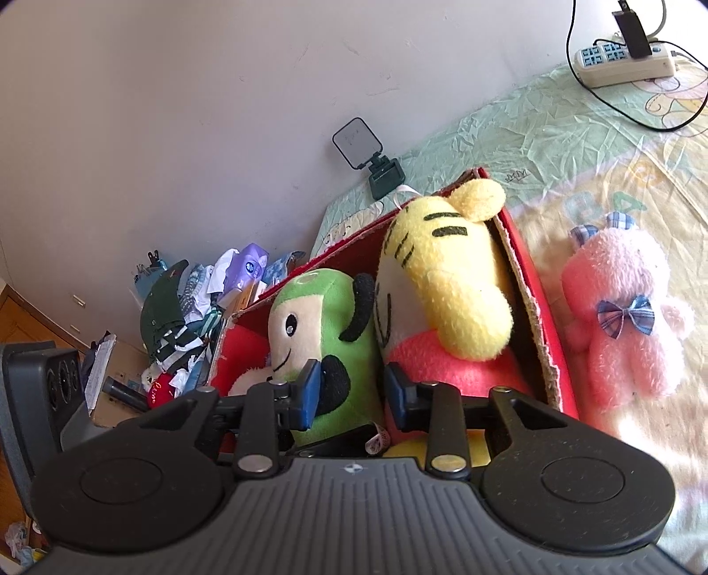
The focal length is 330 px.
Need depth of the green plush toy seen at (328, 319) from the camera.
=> 18.9 cm
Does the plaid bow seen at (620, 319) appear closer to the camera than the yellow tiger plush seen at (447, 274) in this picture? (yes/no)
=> no
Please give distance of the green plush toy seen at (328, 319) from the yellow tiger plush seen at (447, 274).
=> 8.3 cm
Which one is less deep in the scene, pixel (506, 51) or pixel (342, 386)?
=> pixel (342, 386)
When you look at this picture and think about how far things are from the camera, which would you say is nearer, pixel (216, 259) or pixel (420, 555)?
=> pixel (420, 555)
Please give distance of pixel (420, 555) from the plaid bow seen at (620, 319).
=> 19.8 cm
